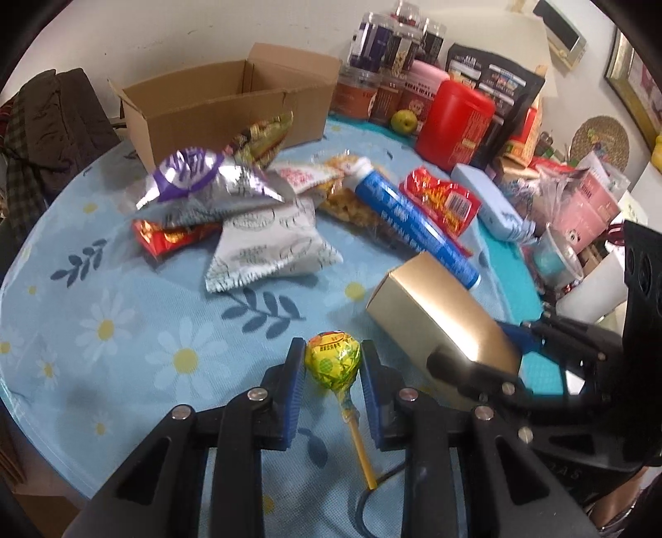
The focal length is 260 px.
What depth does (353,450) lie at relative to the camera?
0.123 meters

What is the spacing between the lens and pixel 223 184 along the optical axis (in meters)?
0.142

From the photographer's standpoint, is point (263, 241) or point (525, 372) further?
point (525, 372)

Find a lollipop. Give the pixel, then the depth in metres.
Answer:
[333, 358], 0.107 metres

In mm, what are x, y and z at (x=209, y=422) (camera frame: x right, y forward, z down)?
(-40, 68, 47)

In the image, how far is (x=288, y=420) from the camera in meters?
0.073

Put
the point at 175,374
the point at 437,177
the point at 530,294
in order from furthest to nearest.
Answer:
the point at 437,177 > the point at 530,294 > the point at 175,374

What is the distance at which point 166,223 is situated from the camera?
0.143m

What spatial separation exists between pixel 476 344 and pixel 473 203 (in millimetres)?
186

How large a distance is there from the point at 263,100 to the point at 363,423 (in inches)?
11.25

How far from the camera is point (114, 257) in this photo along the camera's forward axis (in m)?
0.149

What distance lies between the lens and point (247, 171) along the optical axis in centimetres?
14.9

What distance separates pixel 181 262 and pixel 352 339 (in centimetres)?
13.7

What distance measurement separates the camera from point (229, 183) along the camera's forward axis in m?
0.144

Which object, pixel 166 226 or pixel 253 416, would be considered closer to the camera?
pixel 253 416

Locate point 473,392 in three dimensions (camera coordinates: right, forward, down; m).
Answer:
(0.069, 0.101, 0.054)

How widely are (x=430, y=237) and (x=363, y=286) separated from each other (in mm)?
69

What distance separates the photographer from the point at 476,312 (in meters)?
0.137
